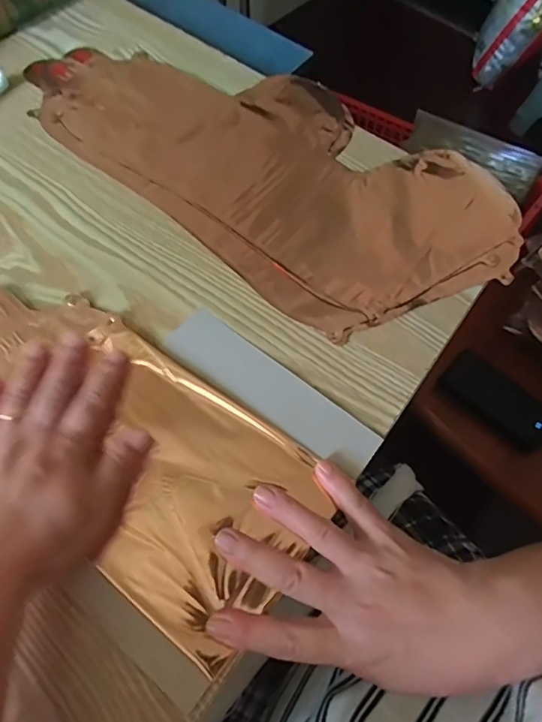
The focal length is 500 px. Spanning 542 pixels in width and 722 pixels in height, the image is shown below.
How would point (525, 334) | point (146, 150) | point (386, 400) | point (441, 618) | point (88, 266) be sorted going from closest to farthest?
1. point (441, 618)
2. point (386, 400)
3. point (88, 266)
4. point (146, 150)
5. point (525, 334)

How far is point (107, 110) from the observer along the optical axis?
1.531ft

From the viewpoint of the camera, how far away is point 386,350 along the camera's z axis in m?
0.37

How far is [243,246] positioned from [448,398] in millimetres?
431

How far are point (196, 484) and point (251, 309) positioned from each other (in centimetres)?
13.8

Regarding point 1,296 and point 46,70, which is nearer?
point 1,296

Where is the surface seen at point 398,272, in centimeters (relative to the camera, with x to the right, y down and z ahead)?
(10.2, -7.1, 39.8)

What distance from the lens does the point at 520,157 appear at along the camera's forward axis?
0.76 m

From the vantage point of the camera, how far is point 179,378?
0.34 metres

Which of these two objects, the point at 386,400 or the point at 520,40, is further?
the point at 520,40

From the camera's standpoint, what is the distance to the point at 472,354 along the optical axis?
2.420 ft

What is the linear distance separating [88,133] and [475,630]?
47.9 centimetres

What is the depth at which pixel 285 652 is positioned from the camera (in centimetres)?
26.7

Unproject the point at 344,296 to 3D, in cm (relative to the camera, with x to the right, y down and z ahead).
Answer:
(5.6, -5.0, 38.4)

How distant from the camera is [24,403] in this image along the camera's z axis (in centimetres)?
31.7

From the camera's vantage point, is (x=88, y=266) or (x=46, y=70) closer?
(x=88, y=266)

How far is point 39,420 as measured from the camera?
307 millimetres

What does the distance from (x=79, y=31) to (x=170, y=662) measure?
1.900 ft

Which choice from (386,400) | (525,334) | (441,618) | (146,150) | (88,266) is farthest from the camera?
(525,334)

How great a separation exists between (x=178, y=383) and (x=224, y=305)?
7.4 centimetres

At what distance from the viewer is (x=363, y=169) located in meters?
0.45

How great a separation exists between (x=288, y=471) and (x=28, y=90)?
43.2 centimetres

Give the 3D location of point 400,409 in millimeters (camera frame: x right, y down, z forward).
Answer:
(90, 34, 349)
